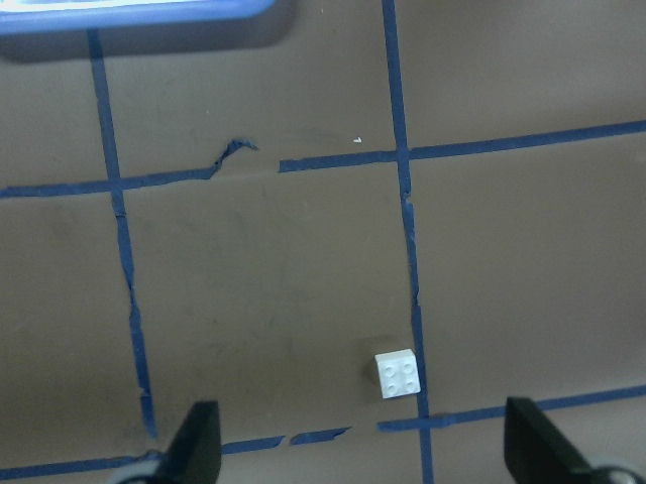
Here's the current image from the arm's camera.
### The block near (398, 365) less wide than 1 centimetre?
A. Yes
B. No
B. No

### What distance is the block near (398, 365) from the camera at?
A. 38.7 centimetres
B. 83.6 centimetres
A. 38.7 centimetres

